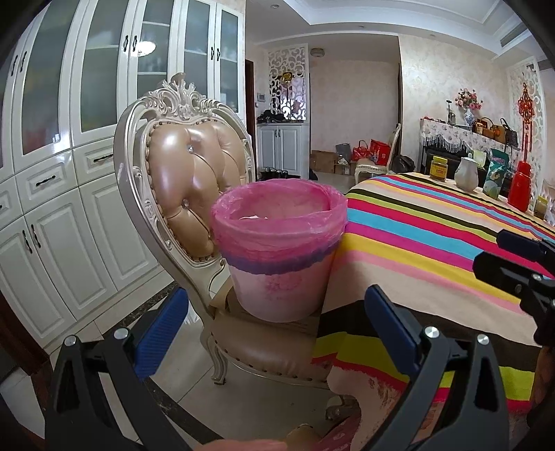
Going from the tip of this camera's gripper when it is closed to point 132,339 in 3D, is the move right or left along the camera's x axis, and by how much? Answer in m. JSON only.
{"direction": "left", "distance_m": 0.056}

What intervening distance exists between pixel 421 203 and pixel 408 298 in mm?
403

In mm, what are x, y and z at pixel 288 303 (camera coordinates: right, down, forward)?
(20, 131, 358)

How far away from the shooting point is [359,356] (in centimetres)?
21.4

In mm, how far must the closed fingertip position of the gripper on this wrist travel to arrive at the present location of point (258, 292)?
233

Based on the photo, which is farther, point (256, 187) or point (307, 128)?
point (307, 128)

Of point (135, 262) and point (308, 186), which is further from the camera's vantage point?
point (135, 262)

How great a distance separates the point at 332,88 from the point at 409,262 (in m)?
4.283

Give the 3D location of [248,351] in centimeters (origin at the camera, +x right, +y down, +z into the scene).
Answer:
(-6.9, 30.5, 46.3)

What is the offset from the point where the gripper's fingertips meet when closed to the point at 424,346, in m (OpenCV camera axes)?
(0.058, 0.011, -0.072)

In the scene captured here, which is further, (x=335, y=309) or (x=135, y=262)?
(x=135, y=262)

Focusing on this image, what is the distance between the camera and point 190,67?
1.147 metres

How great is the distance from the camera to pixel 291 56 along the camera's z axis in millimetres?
2738

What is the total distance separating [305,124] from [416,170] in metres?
1.810

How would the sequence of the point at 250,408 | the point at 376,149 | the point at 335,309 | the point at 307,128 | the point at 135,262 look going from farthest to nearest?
the point at 307,128 > the point at 376,149 > the point at 135,262 > the point at 250,408 > the point at 335,309

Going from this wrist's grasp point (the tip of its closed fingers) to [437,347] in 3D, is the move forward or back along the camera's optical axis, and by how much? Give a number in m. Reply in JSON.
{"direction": "back", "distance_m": 0.078}

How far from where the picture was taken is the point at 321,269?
33.3 centimetres

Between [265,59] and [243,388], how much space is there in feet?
13.978

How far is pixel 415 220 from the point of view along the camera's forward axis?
38.9cm

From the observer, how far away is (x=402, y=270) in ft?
0.817

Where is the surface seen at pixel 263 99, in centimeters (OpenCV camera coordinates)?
(-22.5, -223.4, 322.4)

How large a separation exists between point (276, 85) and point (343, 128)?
151.4cm

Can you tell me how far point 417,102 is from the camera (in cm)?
197.7

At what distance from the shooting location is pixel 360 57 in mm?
2725

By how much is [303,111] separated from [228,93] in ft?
6.355

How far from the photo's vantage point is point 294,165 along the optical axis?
3332 millimetres

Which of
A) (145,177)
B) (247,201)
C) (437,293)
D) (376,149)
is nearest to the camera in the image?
(437,293)
